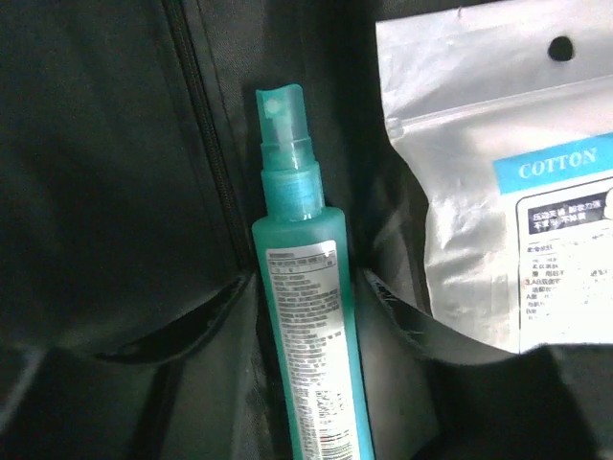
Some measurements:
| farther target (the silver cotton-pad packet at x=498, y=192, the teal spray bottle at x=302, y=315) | The teal spray bottle |
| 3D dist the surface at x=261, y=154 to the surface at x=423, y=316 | 7.0 cm |
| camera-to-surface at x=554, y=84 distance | 10.9 cm |
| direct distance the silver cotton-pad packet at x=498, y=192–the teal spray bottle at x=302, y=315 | 7.3 cm |
